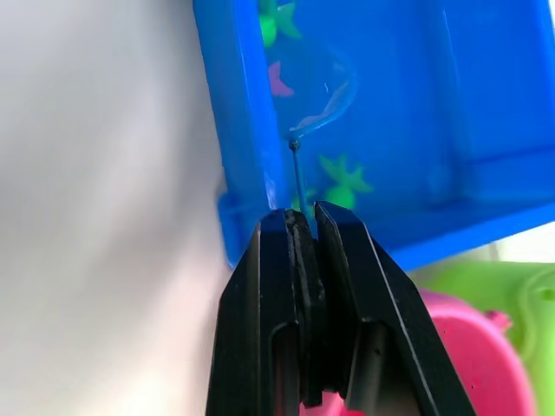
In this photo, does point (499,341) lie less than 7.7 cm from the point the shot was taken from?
No
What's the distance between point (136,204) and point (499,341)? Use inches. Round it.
7 in
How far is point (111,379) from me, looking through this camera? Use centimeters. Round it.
16 cm
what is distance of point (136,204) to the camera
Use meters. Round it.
0.17 m
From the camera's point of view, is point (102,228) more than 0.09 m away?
Yes
